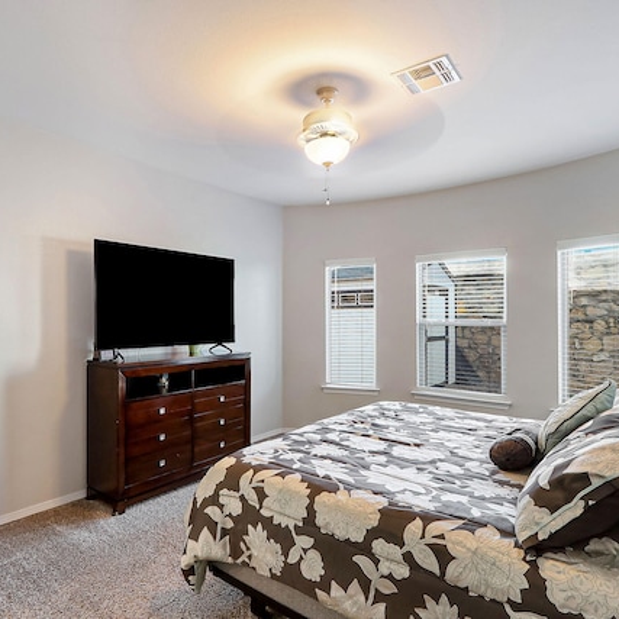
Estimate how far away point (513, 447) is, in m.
1.917
